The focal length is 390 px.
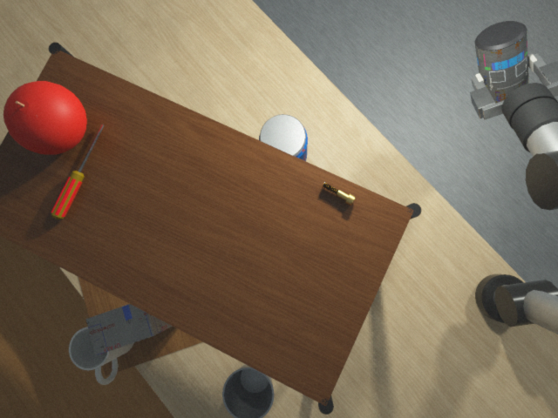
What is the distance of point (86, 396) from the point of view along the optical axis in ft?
3.66

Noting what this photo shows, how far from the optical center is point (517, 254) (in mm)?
1526

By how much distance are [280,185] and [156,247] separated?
6.58 inches

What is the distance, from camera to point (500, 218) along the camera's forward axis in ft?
5.08

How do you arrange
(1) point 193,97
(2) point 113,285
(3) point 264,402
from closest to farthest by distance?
(2) point 113,285, (3) point 264,402, (1) point 193,97

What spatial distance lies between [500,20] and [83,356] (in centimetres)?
192.2

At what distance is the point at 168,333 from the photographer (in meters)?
0.76

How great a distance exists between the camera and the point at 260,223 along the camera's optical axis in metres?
0.47

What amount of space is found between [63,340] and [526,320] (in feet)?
4.06

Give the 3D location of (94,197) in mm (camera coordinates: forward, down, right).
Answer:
(483, -15, -229)

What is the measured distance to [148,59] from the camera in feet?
2.75

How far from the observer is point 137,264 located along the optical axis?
18.46 inches

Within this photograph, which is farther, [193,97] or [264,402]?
[193,97]

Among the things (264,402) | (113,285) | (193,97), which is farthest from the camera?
(193,97)

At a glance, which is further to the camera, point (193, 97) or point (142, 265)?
point (193, 97)

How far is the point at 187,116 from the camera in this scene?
48.9 cm

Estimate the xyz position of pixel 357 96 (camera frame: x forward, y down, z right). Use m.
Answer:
(1.646, -0.478, 0.334)

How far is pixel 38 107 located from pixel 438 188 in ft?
4.82

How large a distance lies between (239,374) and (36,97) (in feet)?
1.84

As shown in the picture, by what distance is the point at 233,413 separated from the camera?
647 millimetres

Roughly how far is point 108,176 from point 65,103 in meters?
0.10

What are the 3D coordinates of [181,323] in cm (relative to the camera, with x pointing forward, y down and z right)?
(45.7, 13.5, -11.4)
